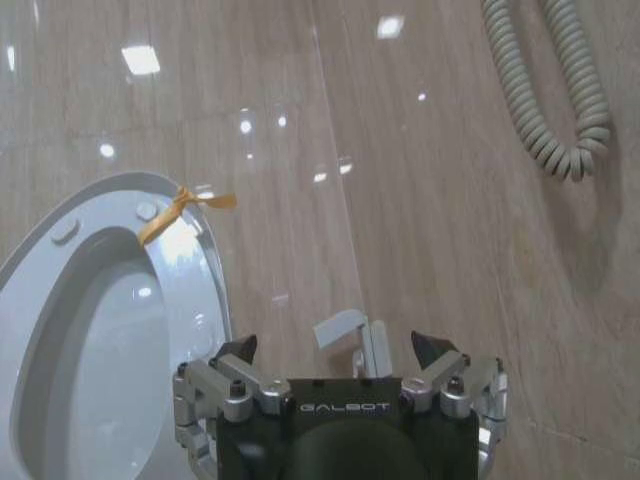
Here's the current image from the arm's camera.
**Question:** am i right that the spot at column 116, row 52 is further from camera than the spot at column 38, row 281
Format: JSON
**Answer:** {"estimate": true}

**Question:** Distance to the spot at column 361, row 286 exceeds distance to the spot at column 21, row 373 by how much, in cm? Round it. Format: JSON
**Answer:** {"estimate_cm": 41}

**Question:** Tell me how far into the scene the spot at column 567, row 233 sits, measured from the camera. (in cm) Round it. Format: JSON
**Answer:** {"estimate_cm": 24}

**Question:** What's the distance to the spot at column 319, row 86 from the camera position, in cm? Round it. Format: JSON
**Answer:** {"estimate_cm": 95}

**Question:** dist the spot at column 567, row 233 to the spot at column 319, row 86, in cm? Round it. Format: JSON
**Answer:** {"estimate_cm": 82}

